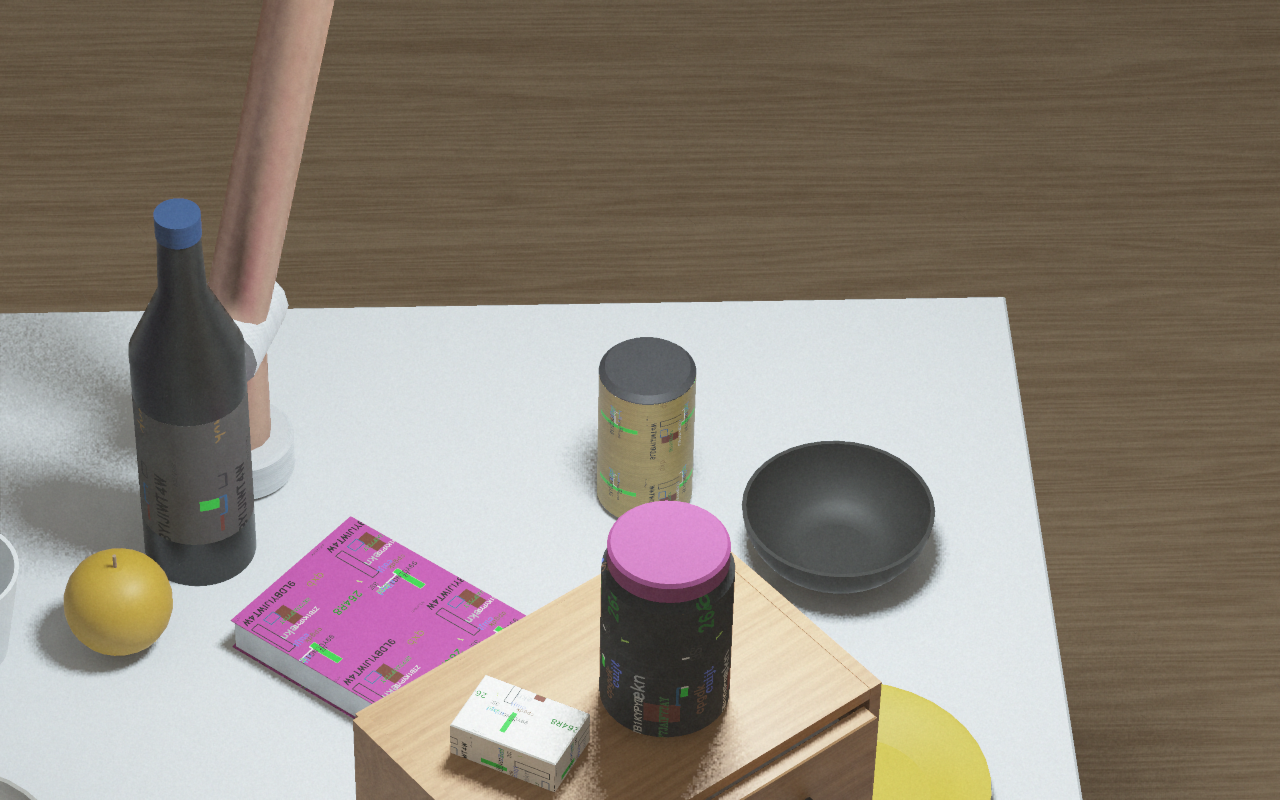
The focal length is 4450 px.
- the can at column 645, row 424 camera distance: 9.8 ft.
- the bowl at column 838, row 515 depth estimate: 10.0 ft.
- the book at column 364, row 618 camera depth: 9.7 ft.
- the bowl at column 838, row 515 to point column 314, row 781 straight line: 1.4 ft.
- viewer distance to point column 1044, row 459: 14.2 ft.
